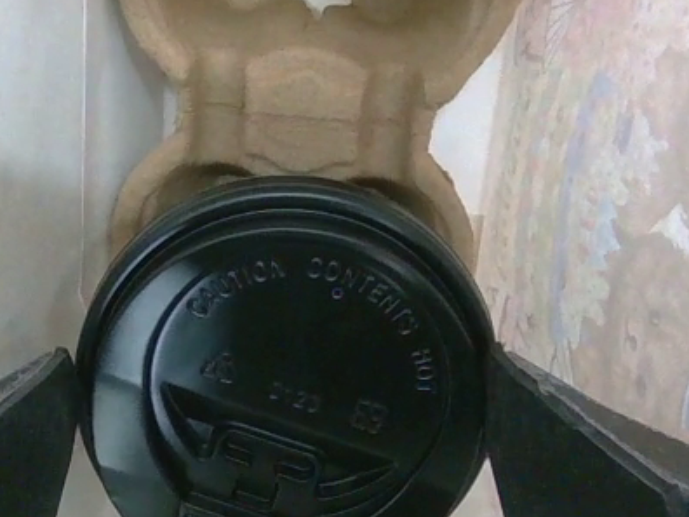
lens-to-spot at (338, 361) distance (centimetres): 14.3
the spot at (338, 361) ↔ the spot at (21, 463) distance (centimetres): 5.9
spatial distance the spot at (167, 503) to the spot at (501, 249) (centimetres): 15.1
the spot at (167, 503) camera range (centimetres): 14.8
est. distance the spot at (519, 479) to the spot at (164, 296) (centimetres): 7.0
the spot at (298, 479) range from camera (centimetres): 14.8
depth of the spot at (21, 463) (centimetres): 11.3
